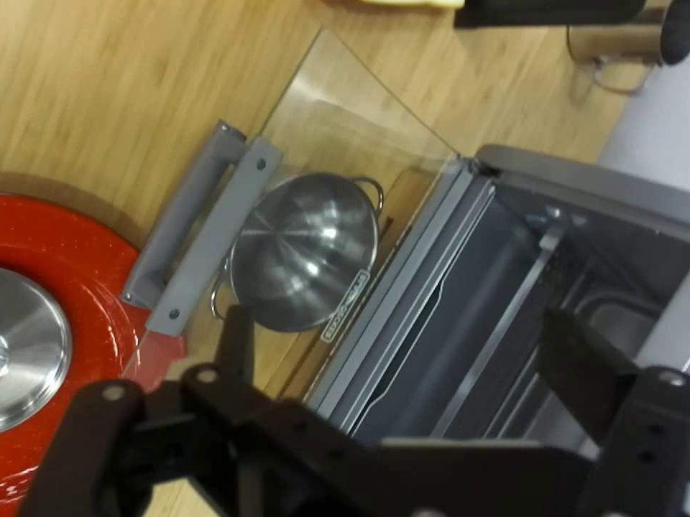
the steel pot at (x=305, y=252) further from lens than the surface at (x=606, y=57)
No
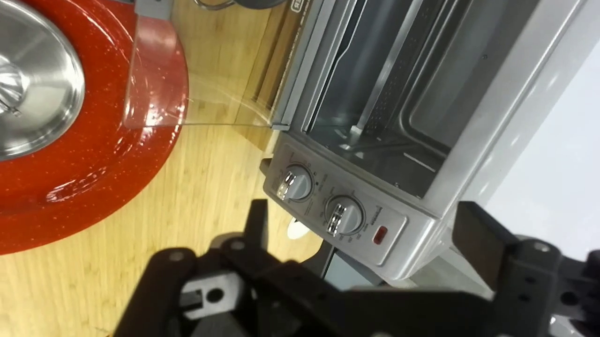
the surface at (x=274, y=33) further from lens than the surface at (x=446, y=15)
No
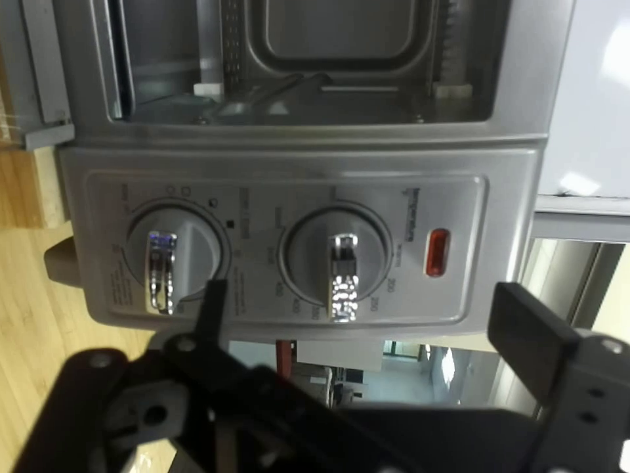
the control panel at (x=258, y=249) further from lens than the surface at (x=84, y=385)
Yes
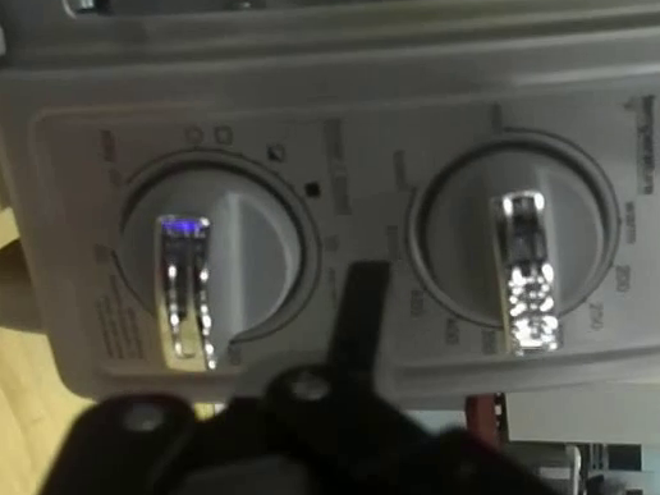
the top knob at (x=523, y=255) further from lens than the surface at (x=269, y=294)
No
